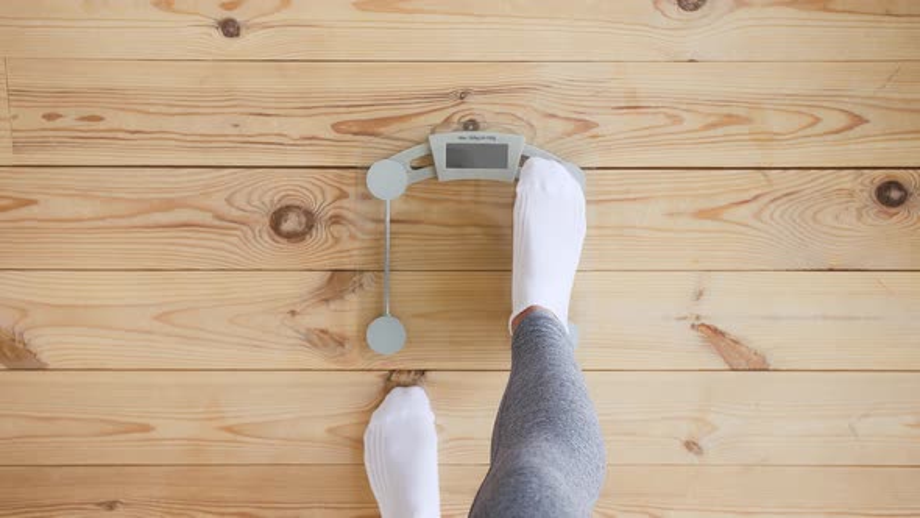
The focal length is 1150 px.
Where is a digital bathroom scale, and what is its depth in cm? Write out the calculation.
Location: (445, 169)
Endpoints: (367, 339), (488, 133)
Apparent size = sqrt((488 - 367)^2 + (339 - 133)^2) = 239 px
Actual size: about 32.0 cm
Distance from the camera = focal length * actual size / apparent size = 1150 * 32.0 / 239 = 154.0 cm
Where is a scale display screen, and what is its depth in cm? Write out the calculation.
Location: (477, 155)
Endpoints: (446, 153), (507, 156)
Apparent size = sqrt((507 - 446)^2 + (156 - 153)^2) = 61 px
Actual size: about 8.2 cm
Distance from the camera = focal length * actual size / apparent size = 1150 * 8.2 / 61 = 154.6 cm
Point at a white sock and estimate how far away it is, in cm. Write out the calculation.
Location: (546, 237)
Endpoints: (543, 306), (551, 161)
Apparent size = sqrt((551 - 543)^2 + (306 - 161)^2) = 145 px
Actual size: about 19.4 cm
Distance from the camera = focal length * actual size / apparent size = 1150 * 19.4 / 145 = 153.9 cm
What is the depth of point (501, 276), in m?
1.59
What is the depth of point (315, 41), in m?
1.53
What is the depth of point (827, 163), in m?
1.56
